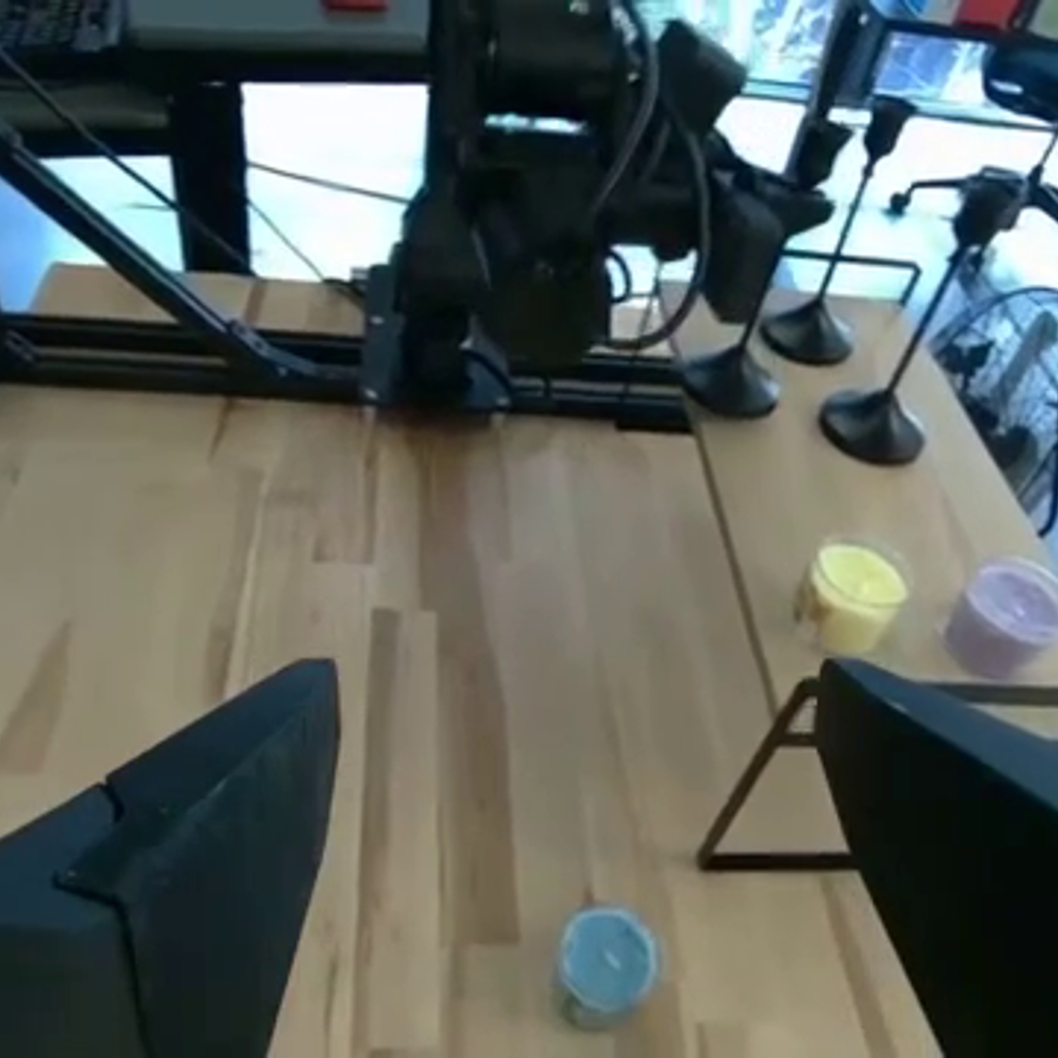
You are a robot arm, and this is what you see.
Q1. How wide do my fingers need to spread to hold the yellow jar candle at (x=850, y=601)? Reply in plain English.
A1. I'd say 4.5 cm.

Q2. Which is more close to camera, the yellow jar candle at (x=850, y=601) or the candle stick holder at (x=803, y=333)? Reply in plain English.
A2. The nearer one is the yellow jar candle.

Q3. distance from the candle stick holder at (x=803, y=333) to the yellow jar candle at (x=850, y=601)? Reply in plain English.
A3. It comes to 27.2 cm.

